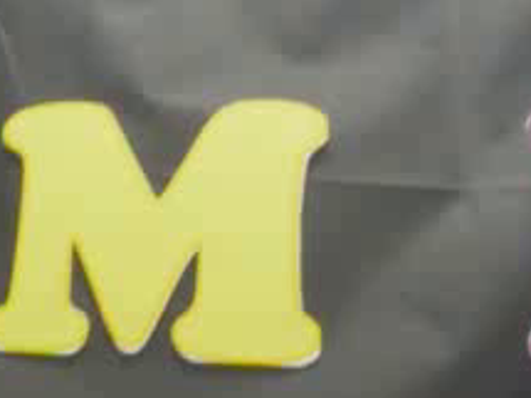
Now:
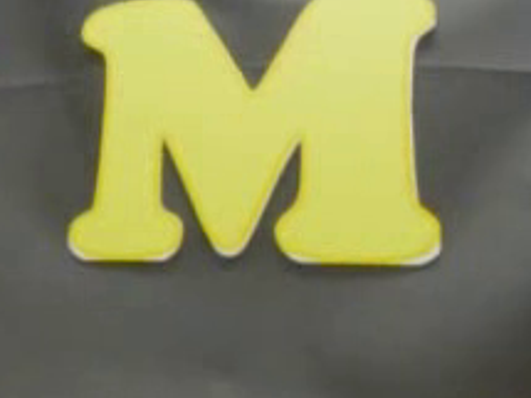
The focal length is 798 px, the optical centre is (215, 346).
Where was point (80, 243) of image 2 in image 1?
out of view
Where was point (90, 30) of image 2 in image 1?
[9, 131]
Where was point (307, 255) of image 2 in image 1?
[200, 356]
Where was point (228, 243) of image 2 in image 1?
[129, 341]
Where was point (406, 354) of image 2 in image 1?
out of view
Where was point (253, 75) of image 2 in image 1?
[158, 184]
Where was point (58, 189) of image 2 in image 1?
out of view
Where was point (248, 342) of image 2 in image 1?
out of view
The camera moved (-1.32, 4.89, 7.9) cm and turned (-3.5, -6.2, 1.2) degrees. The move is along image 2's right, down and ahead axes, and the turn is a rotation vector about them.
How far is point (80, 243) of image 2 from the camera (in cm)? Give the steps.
Same point in image 1: out of view, so can't triangulate
Depth by eye ≈ 74.6 cm
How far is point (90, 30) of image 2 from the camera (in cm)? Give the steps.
Same point in image 1: (9, 131)
Lens distortion: too large to triangulate
Depth by eye ≈ 77.5 cm
